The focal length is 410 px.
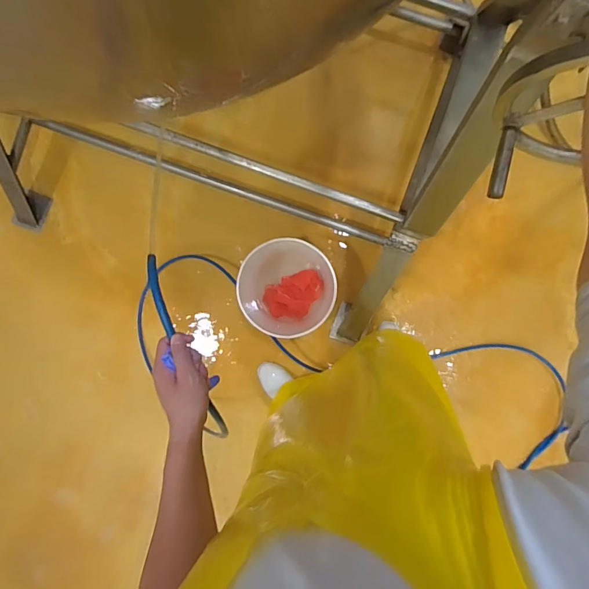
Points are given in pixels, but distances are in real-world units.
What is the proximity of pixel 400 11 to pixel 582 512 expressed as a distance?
58.36 inches

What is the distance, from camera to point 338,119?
148.1 centimetres

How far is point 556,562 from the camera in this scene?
179 millimetres

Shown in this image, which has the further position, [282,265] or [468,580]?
[282,265]

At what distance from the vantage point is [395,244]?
1069 millimetres

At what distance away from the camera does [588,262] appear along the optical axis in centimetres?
31.2

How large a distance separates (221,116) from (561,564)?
1.50 meters

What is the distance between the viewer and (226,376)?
1.46 metres

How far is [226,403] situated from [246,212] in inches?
29.02

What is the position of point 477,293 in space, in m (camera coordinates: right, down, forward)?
(0.639, -0.005, 1.423)

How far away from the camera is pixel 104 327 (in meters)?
1.59

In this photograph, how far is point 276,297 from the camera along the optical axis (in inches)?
55.26

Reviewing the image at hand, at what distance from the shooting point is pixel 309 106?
147.7 cm

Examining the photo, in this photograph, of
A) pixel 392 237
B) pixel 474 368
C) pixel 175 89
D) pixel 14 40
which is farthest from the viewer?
pixel 474 368

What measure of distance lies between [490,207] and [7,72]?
1426 millimetres

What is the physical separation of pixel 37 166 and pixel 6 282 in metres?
0.43

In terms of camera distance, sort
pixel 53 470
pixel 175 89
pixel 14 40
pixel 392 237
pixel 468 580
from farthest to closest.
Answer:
pixel 53 470 → pixel 392 237 → pixel 175 89 → pixel 14 40 → pixel 468 580

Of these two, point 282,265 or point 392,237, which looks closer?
point 392,237

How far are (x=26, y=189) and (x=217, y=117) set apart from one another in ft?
2.38

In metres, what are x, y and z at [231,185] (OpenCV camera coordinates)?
(-0.204, -0.351, 1.312)

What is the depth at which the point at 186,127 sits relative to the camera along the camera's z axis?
1.40 metres

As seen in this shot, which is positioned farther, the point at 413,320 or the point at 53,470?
the point at 53,470

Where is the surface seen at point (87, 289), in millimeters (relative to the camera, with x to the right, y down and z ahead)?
(-767, -18, 1517)
